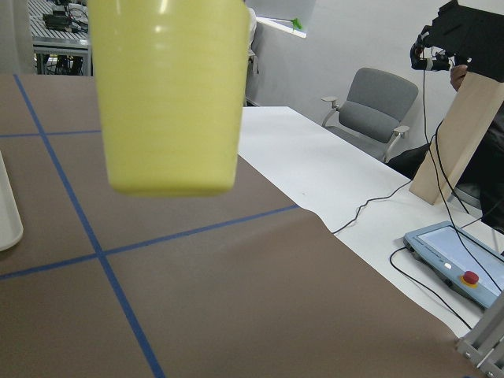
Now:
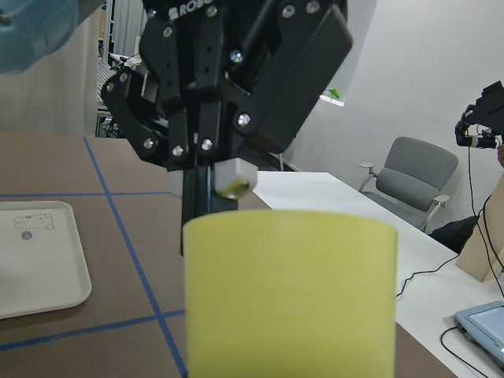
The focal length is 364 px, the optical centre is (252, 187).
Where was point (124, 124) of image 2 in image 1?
moved
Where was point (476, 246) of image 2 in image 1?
[427, 171]
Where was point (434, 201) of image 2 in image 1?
[394, 132]
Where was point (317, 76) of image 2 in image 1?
moved
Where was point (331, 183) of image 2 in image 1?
[290, 117]
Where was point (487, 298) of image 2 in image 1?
[436, 220]
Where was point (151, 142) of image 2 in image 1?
moved
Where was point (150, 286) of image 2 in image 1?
[91, 225]
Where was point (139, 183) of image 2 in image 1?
[79, 121]
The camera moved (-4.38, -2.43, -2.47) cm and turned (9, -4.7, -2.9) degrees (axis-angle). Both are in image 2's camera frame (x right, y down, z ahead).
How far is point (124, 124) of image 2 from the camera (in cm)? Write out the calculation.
In image 1: it moved, so can't triangulate
Depth ≈ 18.9 cm
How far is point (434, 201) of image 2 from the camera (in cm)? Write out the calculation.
In image 1: (394, 132)
Lens distortion: small
With the camera's turn undone = (394, 132) rotated by (-9, 4.7, 2.9) degrees = (429, 197)
Parallax in x = 429 - 434 = -5 px, too small to triangulate
Depth ≈ 234.0 cm
